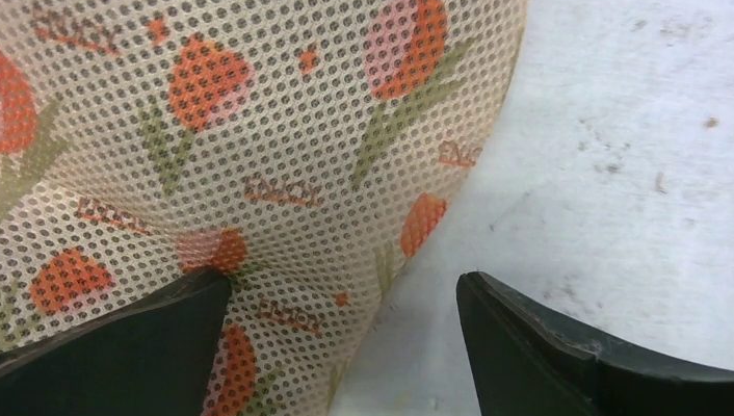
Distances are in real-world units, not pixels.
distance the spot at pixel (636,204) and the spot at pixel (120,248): 18.3 cm
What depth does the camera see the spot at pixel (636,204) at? Somewhere near 17.2 cm.
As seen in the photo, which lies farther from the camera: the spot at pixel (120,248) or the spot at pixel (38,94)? The spot at pixel (120,248) is farther.
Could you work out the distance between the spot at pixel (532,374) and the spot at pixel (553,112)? Estimated: 10.7 cm.
